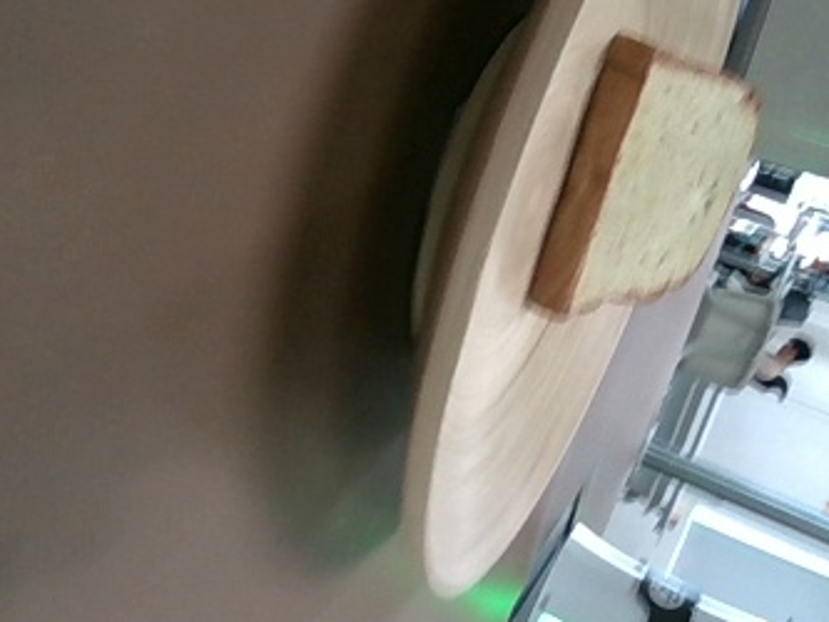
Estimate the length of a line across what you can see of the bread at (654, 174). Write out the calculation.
True size: about 9.7 cm
Edges: (613, 301), (691, 65)
Apparent size = sqrt((691 - 613)^2 + (301 - 65)^2) = 249 px
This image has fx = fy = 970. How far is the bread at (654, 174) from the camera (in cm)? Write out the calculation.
Distance from the camera = focal length * true size / apparent size = 970 * 9.7 / 249 = 37.8 cm
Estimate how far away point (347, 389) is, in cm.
30.8
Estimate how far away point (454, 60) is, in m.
0.29
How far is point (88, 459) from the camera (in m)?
0.20
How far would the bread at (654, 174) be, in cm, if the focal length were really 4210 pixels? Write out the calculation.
Distance from the camera = focal length * true size / apparent size = 4210 * 9.7 / 249 = 164.0 cm
